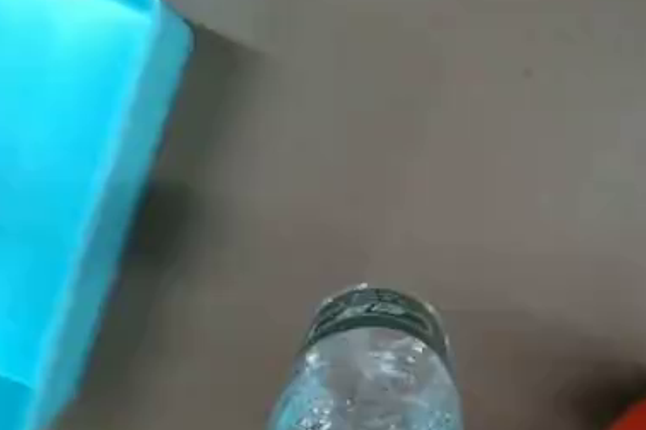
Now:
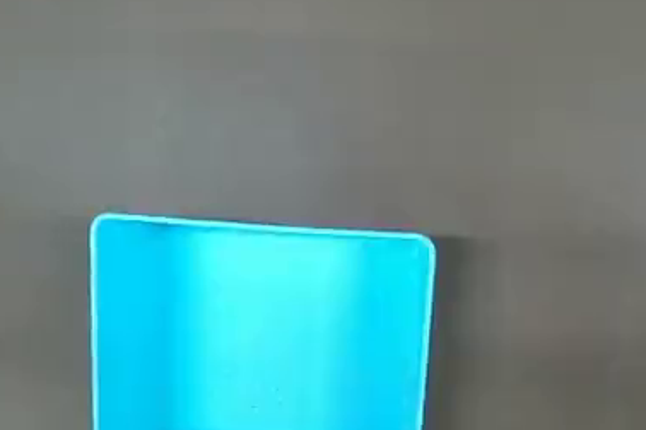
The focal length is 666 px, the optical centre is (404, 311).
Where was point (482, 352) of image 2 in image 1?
[224, 186]
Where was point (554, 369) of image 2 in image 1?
[300, 234]
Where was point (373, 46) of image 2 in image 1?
out of view
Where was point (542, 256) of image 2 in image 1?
[323, 98]
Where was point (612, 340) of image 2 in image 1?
[373, 224]
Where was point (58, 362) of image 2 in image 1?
out of view
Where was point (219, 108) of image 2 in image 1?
out of view
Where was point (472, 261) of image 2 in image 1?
[241, 75]
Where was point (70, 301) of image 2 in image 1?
out of view
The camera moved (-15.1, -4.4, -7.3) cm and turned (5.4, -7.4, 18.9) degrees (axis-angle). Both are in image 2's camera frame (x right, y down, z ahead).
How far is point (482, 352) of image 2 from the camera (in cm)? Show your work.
Match in image 1: (224, 186)
Lens distortion: small
Without the rotation = (224, 186) rotated by (-5.4, 7.4, -18.9) degrees = (294, 300)
Shift in x = 294 - 482 = -188 px
Pixels from centre = 294 - 404 = -110 px
Depth = (focal length * move right - pixels from centre * move ahead) / shift = (666 * (-15.1) - (-110) * (-7.3)) / (-188) = (-10056.6 - 803) / (-188) = -10859.6 / (-188) = 57.8 cm
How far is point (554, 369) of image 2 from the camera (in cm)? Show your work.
Match in image 1: (300, 234)
Lens distortion: small
Without the rotation = (300, 234) rotated by (-5.4, 7.4, -18.9) degrees = (377, 320)
Shift in x = 377 - 554 = -177 px
Pixels from centre = 377 - 404 = -27 px
Depth = (focal length * move right - pixels from centre * move ahead) / shift = (666 * (-15.1) - (-27) * (-7.3)) / (-177) = (-10056.6 - 197.1) / (-177) = -10253.7 / (-177) = 57.9 cm
